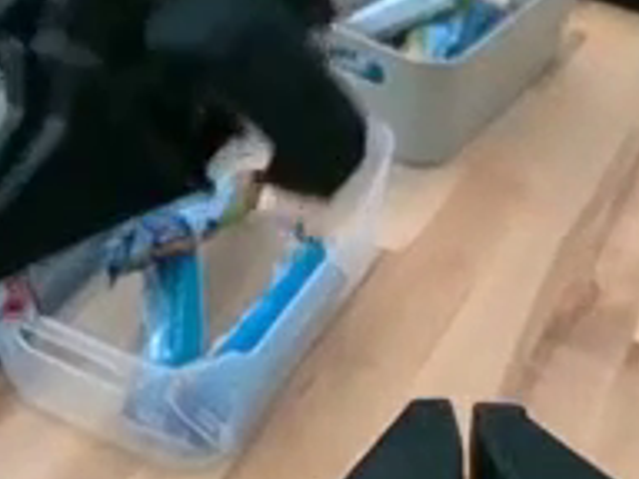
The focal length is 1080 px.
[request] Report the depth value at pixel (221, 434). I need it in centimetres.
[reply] 47 cm.
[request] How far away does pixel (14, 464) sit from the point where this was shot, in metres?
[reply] 0.47 m.
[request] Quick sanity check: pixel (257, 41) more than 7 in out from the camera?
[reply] Yes.
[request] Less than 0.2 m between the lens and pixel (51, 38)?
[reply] No.
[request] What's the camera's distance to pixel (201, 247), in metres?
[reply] 0.53 m.
